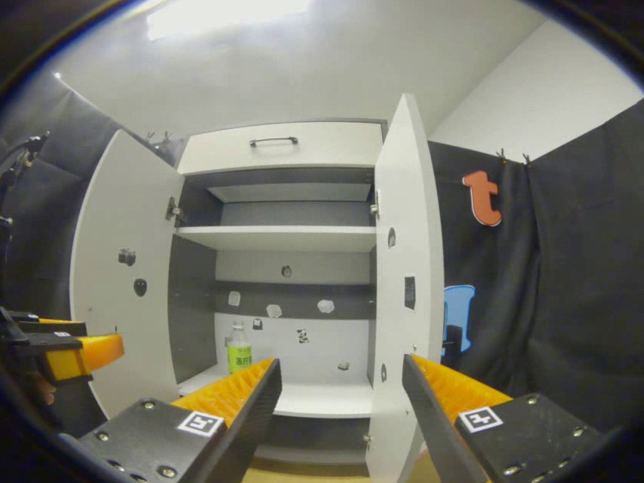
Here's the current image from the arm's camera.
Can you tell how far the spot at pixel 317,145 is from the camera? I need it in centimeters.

54 cm, roughly.

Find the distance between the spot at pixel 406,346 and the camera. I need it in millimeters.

254 mm, roughly.

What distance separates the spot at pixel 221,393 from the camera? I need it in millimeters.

I'd say 91 mm.

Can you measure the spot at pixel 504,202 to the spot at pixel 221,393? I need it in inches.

Just about 48 in.

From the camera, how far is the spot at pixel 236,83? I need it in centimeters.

It's about 160 cm away.

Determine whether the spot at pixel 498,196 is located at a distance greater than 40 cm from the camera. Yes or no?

Yes.

